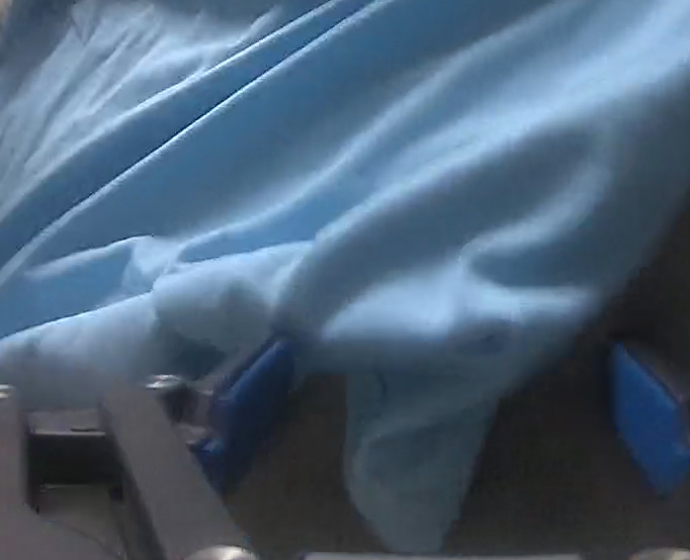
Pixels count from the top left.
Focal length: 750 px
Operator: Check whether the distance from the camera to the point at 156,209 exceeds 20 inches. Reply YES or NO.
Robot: NO
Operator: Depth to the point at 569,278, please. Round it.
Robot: 5 inches
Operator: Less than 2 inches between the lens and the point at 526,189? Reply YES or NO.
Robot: NO
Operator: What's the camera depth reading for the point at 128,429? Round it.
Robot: 4 inches
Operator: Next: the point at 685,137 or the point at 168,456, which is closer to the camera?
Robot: The point at 168,456
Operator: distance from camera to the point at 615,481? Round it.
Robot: 5 inches
